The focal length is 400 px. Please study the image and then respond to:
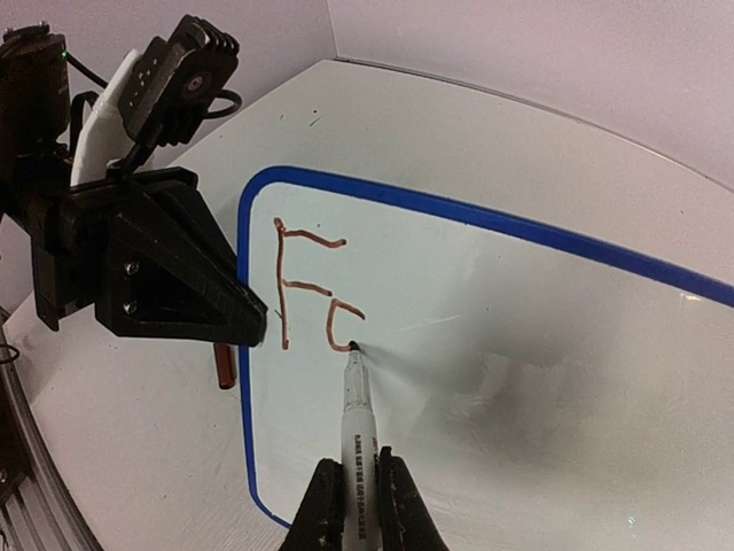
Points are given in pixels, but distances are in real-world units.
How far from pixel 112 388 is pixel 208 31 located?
0.329 m

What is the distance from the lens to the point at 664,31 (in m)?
0.316

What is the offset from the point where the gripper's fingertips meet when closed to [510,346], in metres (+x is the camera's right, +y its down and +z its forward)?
(0.045, -0.030, 0.021)

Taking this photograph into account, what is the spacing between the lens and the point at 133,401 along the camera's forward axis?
12.14 inches

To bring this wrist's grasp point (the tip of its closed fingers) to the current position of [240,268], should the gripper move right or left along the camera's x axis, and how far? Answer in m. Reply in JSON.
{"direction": "left", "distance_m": 0.052}

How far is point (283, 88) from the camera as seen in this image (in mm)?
621

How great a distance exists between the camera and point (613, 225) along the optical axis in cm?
34.6

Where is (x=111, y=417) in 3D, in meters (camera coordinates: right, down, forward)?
(-0.227, 0.130, 0.300)

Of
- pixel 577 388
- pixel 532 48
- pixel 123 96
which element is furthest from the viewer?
pixel 532 48

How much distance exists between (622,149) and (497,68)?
0.234m

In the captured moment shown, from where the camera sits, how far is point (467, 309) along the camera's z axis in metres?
0.119

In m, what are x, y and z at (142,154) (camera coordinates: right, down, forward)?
(-0.100, -0.056, 0.158)

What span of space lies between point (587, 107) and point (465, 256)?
1.726 feet

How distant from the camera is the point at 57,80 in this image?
0.497 ft

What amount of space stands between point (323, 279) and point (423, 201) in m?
0.048

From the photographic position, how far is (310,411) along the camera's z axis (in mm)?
166

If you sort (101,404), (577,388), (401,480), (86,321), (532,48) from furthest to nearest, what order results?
(532,48)
(86,321)
(101,404)
(577,388)
(401,480)

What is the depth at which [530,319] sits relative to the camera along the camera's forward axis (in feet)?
0.360

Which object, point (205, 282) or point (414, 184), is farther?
point (414, 184)

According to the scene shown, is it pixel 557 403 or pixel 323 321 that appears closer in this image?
pixel 557 403

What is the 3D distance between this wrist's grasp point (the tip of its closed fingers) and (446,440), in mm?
55

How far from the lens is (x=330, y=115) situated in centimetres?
53.7

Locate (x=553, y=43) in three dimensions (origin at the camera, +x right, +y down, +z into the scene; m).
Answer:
(0.272, -0.325, 0.439)

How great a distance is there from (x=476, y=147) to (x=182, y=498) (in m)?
0.470

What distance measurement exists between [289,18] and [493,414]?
714 millimetres

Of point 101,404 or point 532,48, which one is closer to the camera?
point 101,404

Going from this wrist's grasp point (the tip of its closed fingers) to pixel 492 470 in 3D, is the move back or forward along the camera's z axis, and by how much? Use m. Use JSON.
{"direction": "forward", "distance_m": 0.038}
